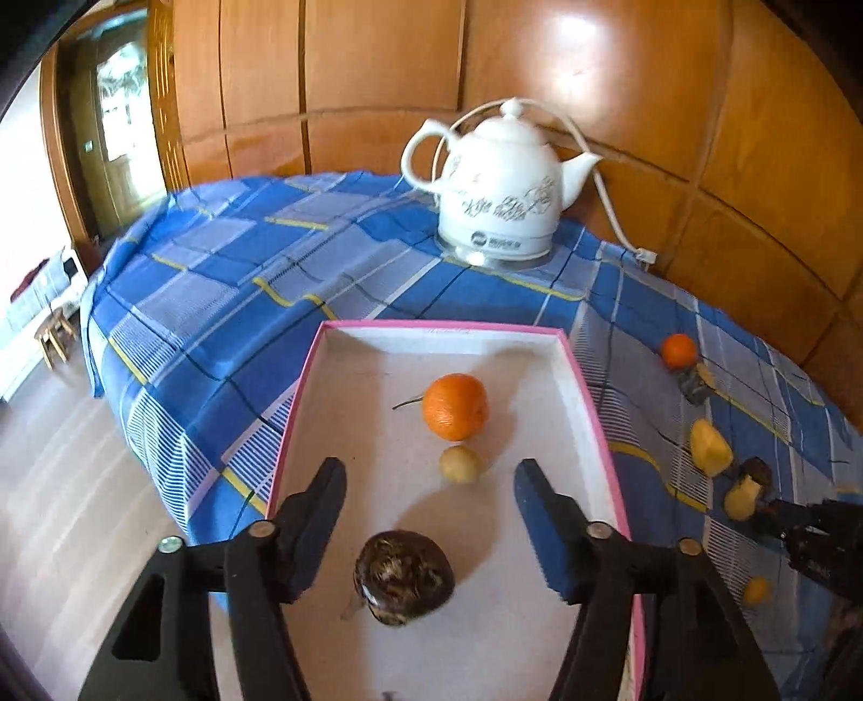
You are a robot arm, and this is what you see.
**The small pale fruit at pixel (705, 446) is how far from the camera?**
Around 19.2 centimeters.

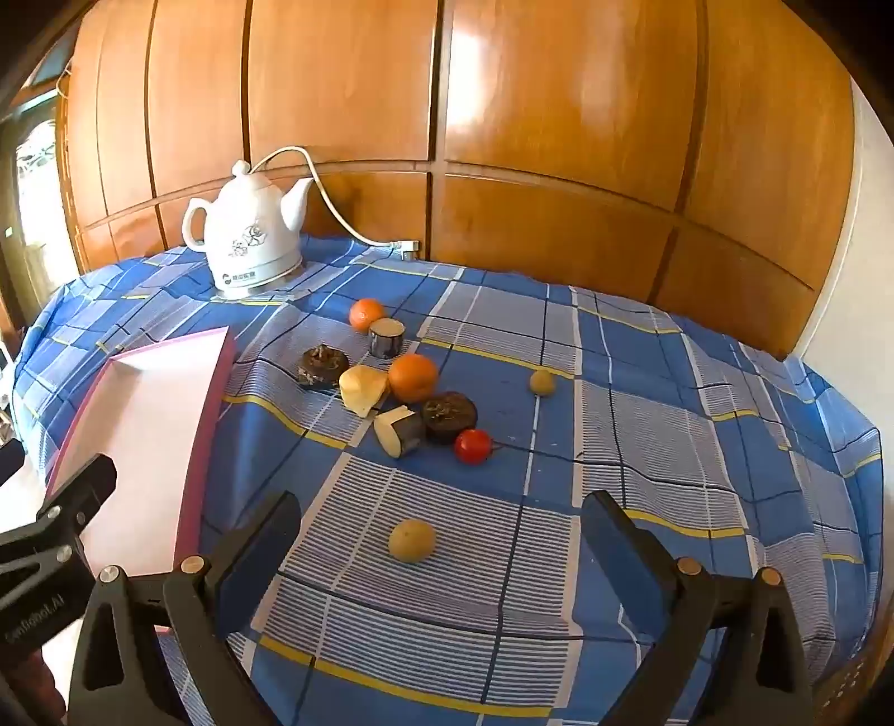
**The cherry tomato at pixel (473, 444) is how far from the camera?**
Around 24.0 centimeters.

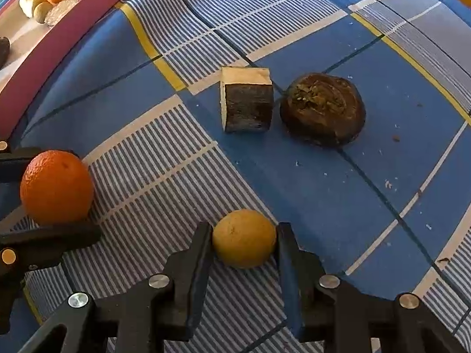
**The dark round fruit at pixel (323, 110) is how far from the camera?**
Around 12.7 centimeters.

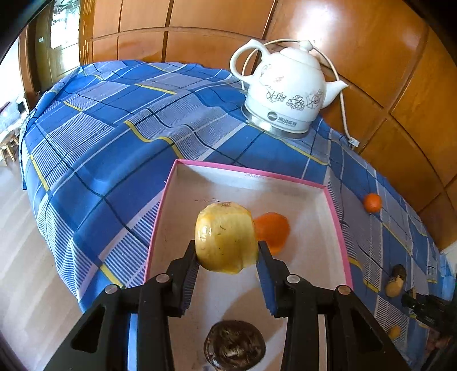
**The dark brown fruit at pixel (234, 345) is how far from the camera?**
Around 9.0 centimeters.

